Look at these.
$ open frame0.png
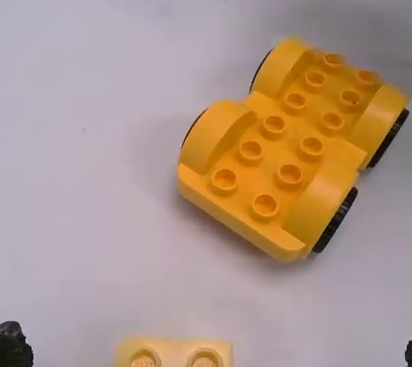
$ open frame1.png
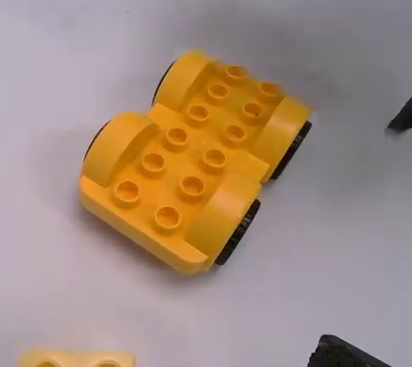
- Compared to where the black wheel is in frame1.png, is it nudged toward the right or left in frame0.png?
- Right
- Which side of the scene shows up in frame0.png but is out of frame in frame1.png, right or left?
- Left
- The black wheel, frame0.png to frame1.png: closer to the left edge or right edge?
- Left edge
